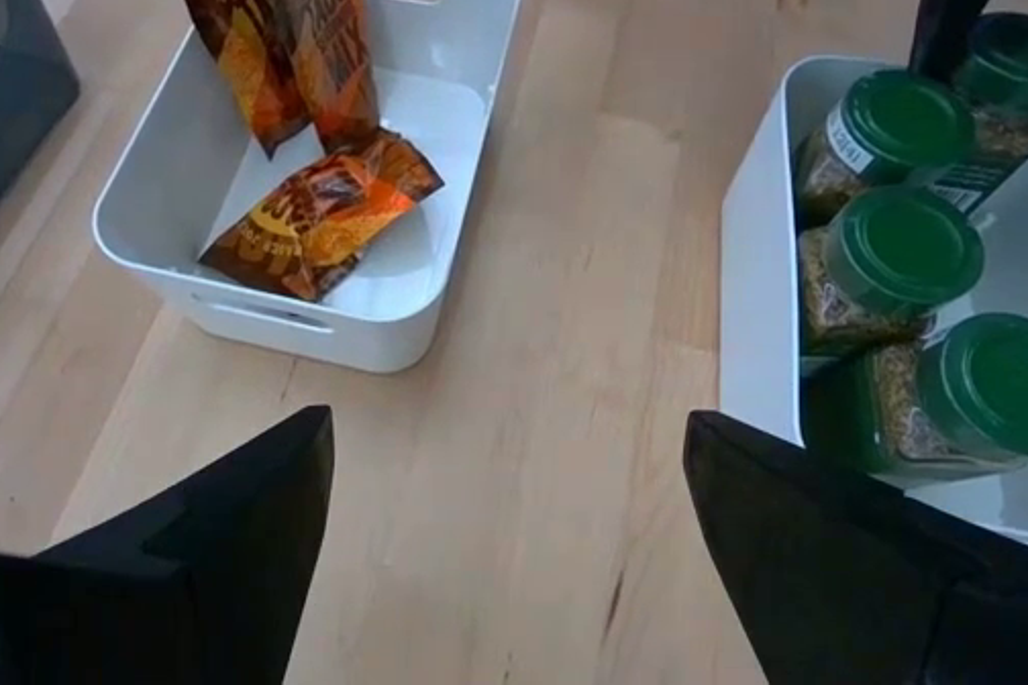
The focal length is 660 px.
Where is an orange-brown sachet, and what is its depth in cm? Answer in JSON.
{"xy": [290, 249], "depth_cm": 30.6}
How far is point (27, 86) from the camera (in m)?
0.336
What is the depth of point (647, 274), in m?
0.333
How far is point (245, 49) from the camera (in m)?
0.297
